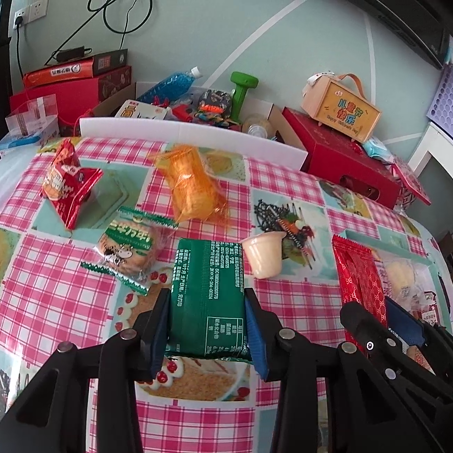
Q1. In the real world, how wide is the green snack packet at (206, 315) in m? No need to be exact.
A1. 0.04

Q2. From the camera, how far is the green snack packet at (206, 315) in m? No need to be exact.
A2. 0.10

